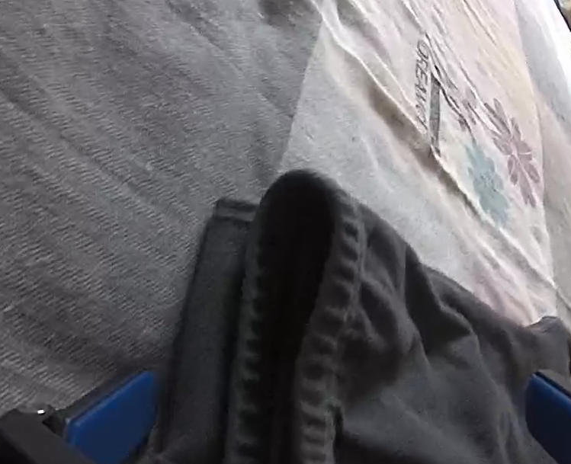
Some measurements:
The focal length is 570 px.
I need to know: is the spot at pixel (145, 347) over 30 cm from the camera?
no
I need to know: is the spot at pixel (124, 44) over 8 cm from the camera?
yes
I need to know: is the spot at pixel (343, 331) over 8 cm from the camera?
yes
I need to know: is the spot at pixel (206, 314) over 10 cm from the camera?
yes
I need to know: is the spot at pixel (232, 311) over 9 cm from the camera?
yes
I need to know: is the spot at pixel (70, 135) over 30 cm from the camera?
no
